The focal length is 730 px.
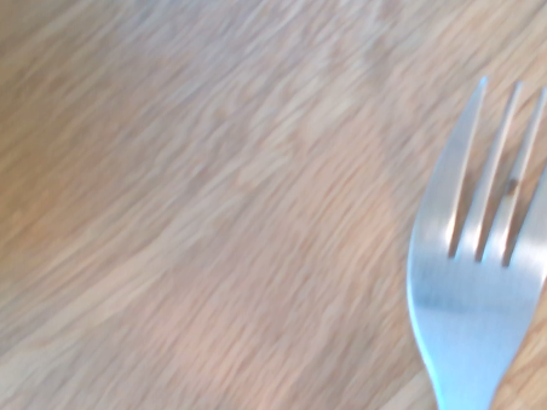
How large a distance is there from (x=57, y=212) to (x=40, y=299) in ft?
0.057

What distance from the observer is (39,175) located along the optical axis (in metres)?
0.145

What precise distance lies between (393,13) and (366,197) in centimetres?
3.8

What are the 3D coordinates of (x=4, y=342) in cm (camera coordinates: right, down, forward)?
(-5.3, 2.7, 14.5)

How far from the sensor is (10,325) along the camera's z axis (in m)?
0.145

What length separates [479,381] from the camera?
0.147 m

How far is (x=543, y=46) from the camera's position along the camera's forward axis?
15.0cm

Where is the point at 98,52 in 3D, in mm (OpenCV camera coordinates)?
(-35, -30, 146)

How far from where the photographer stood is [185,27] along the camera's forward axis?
0.147 m

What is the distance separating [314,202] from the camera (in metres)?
0.148

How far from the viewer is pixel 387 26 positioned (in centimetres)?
14.9

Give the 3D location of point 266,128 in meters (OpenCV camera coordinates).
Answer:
(-0.001, -0.015, 0.148)

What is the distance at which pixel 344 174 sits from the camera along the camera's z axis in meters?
0.148

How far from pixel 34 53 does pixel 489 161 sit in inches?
3.67

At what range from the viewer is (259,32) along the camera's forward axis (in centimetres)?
14.8

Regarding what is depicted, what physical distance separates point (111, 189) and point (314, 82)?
0.046 metres

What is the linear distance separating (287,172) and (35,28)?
57 mm
